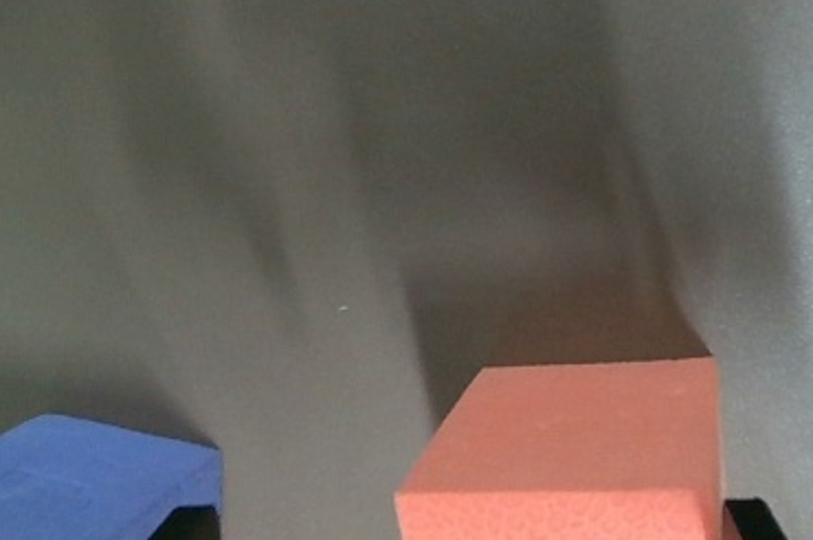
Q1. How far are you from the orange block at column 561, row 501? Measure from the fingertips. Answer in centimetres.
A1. 2.1 cm

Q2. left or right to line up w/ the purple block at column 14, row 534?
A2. left

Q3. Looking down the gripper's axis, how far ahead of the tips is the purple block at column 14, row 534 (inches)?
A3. 1.0 in

